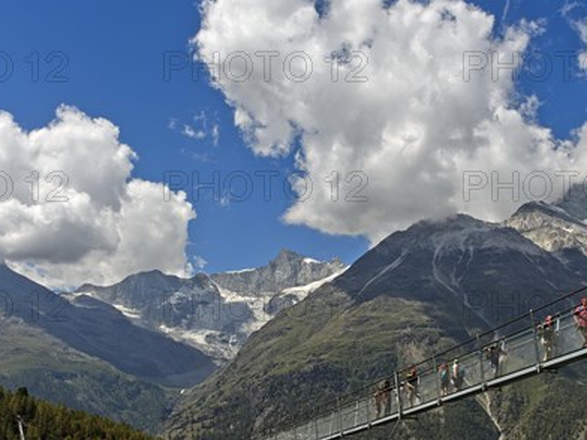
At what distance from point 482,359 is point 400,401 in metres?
7.40

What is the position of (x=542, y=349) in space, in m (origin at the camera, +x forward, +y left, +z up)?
(33.39, -11.93, -6.19)

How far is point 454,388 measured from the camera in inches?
1507

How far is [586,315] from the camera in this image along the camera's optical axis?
30989 mm

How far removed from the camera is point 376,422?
43614 mm

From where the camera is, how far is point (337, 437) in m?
47.2

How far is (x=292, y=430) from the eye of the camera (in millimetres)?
55516

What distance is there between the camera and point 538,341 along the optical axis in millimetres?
33551

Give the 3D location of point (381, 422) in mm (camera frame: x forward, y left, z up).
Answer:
(43079, -5393, -12463)

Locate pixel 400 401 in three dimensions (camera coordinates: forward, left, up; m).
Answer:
(42.04, -6.43, -10.91)

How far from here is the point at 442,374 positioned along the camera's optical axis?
39.0 m

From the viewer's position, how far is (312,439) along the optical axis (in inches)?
2005

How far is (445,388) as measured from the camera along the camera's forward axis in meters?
38.8
